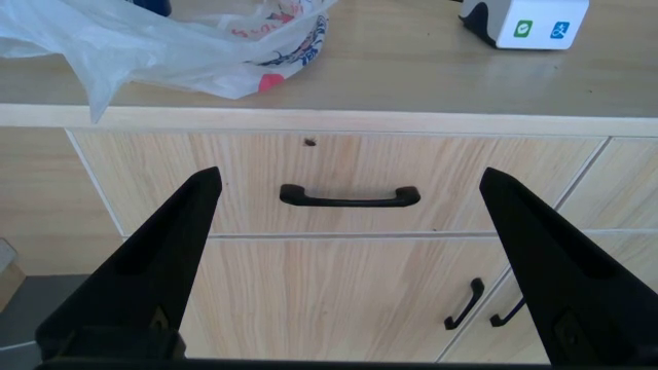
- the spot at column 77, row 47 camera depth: 6.9 in
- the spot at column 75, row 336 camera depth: 2.4 in
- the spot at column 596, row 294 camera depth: 2.9 in
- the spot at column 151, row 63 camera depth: 7.2 in
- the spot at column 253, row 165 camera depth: 11.6 in
